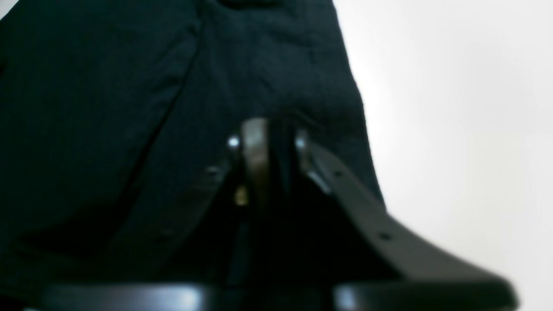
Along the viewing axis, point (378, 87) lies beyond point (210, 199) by 8.3 centimeters.
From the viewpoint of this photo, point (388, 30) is 17.1 centimeters away.
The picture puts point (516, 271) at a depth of 11.1 centimeters.
